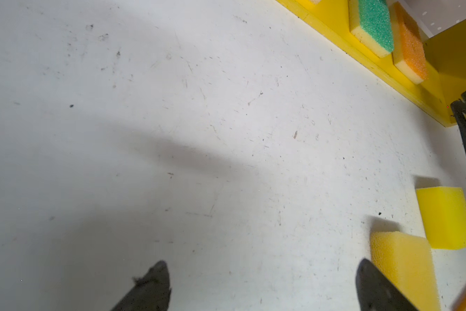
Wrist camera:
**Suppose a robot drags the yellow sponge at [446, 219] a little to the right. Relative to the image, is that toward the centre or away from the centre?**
away from the centre

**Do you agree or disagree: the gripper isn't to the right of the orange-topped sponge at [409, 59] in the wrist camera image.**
agree

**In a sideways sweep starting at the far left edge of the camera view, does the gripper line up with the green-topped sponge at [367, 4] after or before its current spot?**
after

